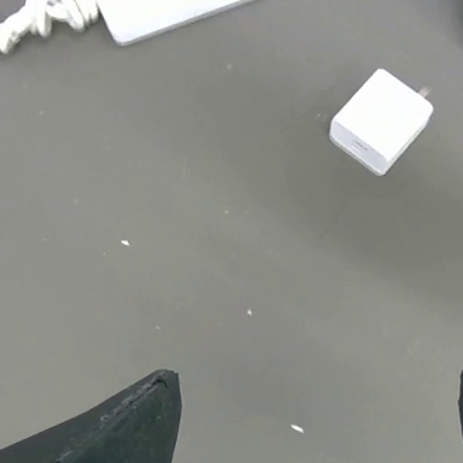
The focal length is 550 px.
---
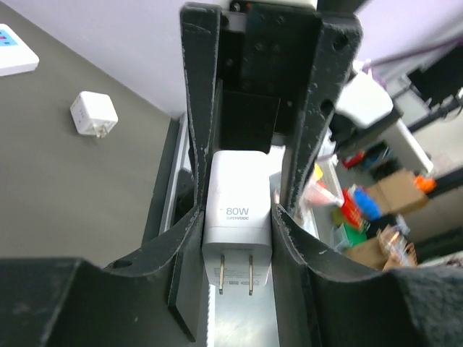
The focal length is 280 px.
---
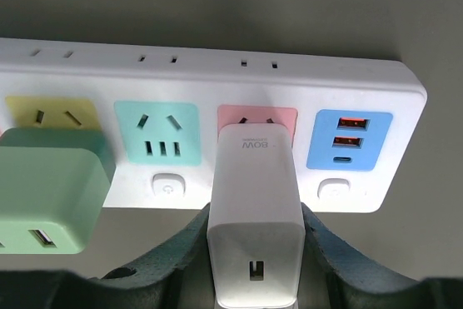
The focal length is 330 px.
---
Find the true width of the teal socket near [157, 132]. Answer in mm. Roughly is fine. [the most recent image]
32 mm

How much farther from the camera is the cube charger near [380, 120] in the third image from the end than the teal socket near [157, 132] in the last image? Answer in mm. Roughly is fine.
277 mm

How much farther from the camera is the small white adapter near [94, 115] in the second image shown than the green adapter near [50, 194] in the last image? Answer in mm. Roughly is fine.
383 mm

